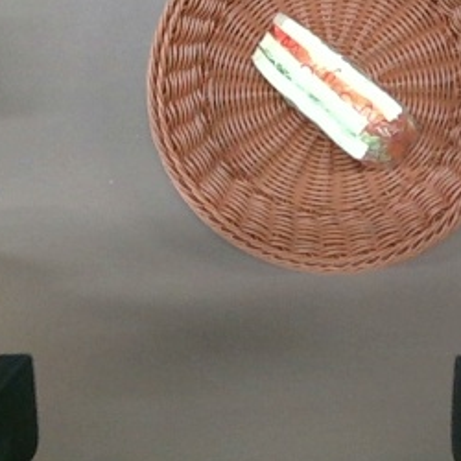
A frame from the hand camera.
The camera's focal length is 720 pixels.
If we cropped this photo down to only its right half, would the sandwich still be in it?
yes

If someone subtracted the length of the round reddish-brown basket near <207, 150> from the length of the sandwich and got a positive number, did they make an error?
yes

